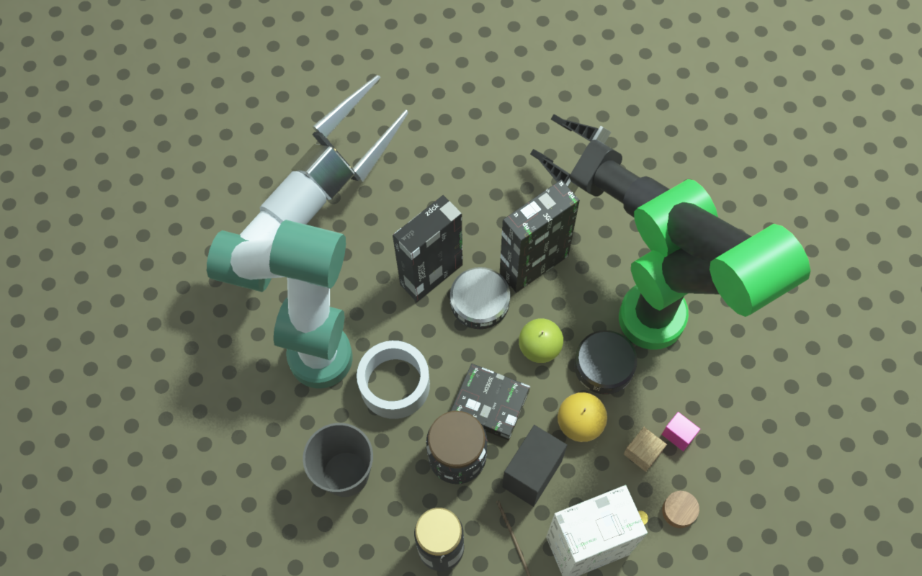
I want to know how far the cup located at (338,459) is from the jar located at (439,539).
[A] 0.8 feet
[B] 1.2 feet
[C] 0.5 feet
[A]
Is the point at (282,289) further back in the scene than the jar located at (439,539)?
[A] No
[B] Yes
[B]
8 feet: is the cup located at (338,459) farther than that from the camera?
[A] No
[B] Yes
[A]
